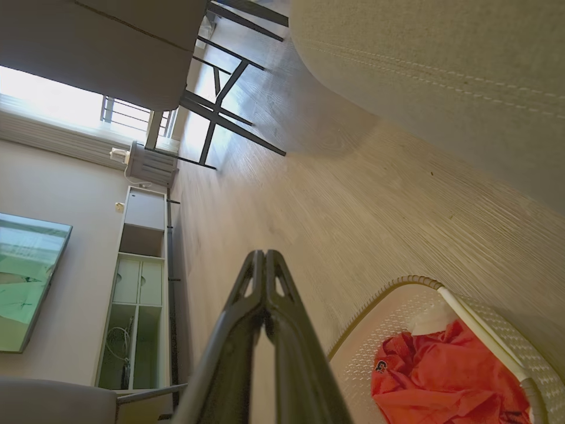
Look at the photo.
1. hey which is further back, the spot at pixel (140, 95) or the spot at pixel (80, 345)
the spot at pixel (80, 345)
2. Where along the depth axis is the spot at pixel (119, 255), counting from the camera? No need to be exact.
about 2.0 meters
3. Work out how far the spot at pixel (481, 247) is from the camera's viewpoint. No need to be exact.
about 0.5 meters
4. Estimate the true distance between the spot at pixel (49, 111) and the spot at pixel (80, 345). No need to be exact.
about 2.9 meters
